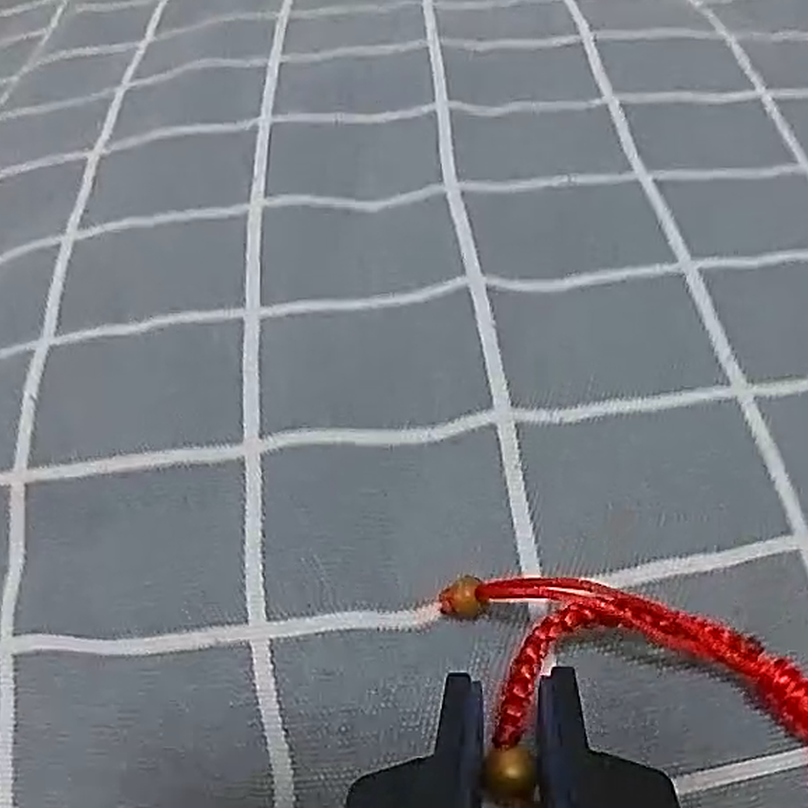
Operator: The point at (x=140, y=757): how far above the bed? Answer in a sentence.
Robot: Its height is 0.0cm.
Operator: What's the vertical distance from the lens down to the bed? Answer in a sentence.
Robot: It's 13.2cm up.
